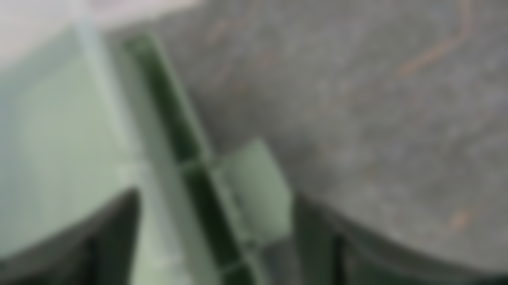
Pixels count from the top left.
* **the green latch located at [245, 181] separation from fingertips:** 0.187 meters
